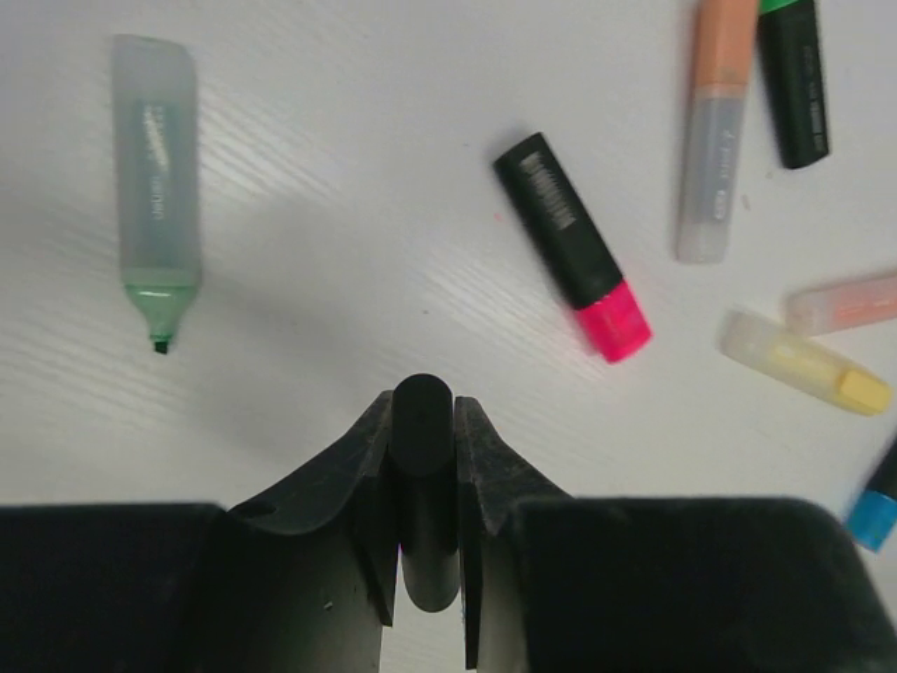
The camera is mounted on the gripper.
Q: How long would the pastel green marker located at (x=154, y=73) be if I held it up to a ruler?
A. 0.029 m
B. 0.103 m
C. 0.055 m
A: B.
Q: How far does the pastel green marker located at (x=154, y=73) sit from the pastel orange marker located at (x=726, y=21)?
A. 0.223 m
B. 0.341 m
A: A.
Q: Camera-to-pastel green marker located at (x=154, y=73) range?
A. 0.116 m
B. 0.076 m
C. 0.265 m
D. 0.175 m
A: D.
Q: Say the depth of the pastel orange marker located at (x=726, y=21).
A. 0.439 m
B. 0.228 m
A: B.
